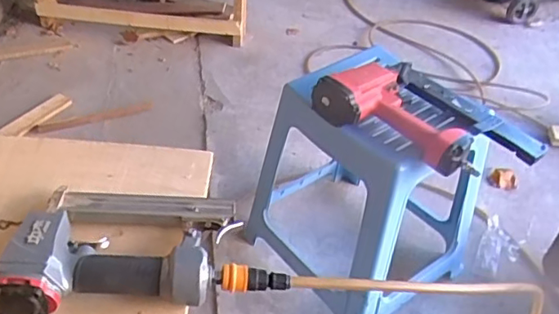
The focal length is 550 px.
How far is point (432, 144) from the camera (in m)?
0.91
